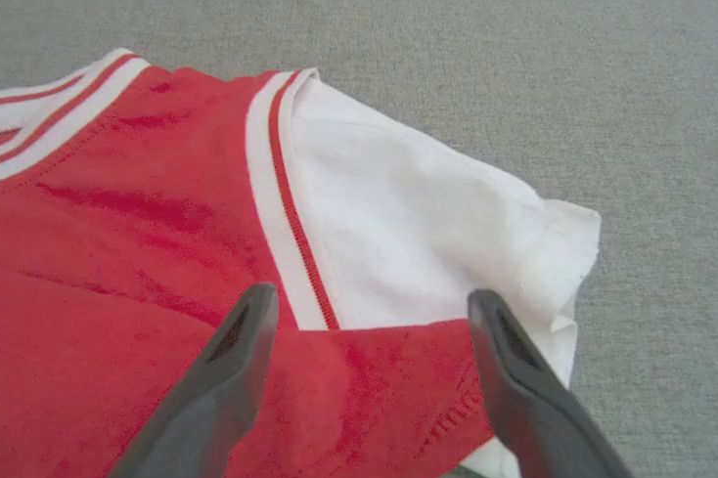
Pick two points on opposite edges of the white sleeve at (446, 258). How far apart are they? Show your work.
True size ≈ 10.1 cm
Edges: (294, 185), (573, 320)
Apparent size = √((573 - 294)² + (320 - 185)²) = 310 px
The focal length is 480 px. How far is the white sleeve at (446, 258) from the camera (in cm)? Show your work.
Distance = focal length · true size / apparent size = 480 · 10.1 / 310 = 15.6 cm
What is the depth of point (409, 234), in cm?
15.9
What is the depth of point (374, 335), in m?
0.144
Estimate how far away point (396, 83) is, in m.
0.205
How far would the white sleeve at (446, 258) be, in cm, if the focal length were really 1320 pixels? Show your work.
Distance = focal length · true size / apparent size = 1320 · 10.1 / 310 = 43.0 cm
